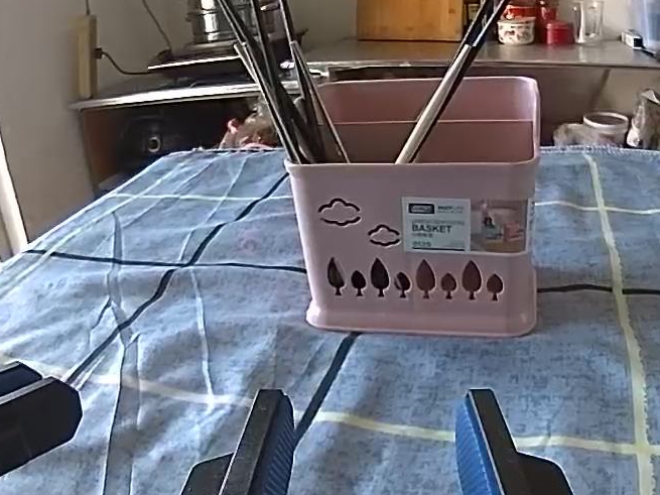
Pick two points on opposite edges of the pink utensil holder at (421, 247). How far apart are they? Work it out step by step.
Actual span ≈ 14.0 cm
Edges: (295, 206), (533, 206)
Apparent span = 533 − 295 = 238 px
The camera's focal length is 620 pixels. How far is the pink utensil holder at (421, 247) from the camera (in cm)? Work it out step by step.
Distance = focal length × actual span ÷ apparent span = 620 × 14.0 ÷ 238 = 36.5 cm
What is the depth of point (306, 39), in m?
1.82
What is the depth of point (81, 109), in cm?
157.1
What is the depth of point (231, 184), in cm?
67.4
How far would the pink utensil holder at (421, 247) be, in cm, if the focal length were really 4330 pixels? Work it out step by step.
Distance = focal length × actual span ÷ apparent span = 4330 × 14.0 ÷ 238 = 254.7 cm
